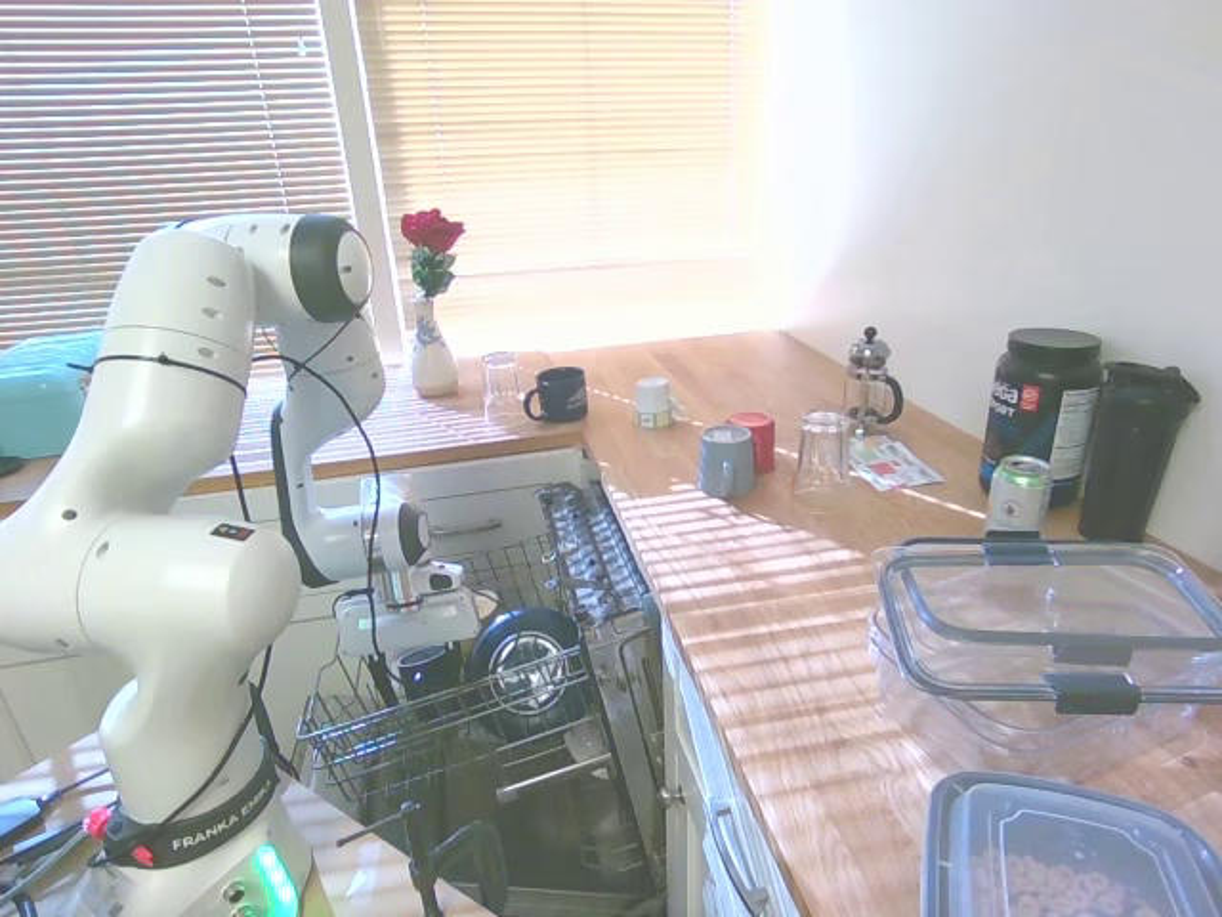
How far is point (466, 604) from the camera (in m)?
1.08
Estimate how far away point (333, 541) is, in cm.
94.1
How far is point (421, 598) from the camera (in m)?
1.07
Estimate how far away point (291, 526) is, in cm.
92.3
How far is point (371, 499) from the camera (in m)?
1.00
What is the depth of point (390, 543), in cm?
95.5
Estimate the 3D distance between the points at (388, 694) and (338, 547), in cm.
27.6
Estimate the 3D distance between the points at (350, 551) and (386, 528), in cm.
5.3
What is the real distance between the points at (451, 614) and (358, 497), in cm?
21.4
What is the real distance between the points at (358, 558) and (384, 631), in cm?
17.5
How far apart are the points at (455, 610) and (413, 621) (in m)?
0.06
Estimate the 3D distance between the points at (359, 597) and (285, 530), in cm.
20.0
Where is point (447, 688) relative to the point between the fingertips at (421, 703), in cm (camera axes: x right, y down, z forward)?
4.2, -2.6, -0.9
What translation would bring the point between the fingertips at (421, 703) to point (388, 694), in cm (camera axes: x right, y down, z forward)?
-4.3, -1.9, -1.6
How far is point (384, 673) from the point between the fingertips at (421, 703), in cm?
7.2
